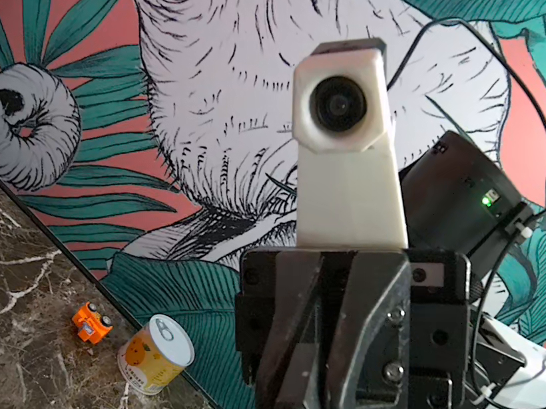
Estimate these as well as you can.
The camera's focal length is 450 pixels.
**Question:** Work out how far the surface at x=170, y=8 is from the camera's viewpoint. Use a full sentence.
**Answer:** The z-distance from the camera to the surface at x=170, y=8 is 0.649 m.

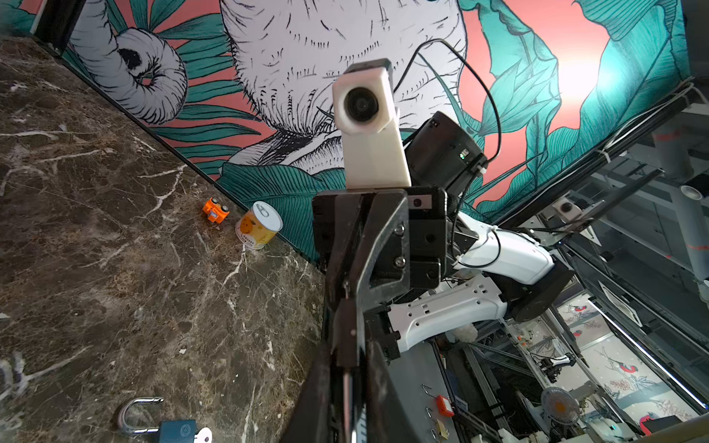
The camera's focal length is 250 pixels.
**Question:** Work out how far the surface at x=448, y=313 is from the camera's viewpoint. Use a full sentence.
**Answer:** The z-distance from the camera to the surface at x=448, y=313 is 0.403 m.

